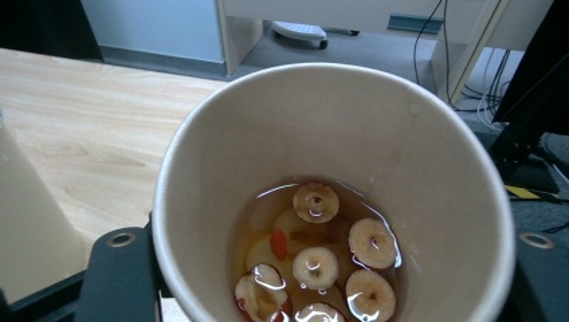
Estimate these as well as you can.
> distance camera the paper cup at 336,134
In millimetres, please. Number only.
128
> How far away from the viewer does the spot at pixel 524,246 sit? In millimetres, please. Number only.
63
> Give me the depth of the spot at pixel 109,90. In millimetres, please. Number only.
418
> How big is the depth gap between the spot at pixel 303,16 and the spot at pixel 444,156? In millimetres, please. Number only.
1252
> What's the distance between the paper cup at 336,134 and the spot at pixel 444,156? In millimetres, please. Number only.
50
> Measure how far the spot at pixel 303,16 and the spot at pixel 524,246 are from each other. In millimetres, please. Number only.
1445
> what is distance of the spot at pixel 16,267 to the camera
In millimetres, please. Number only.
172
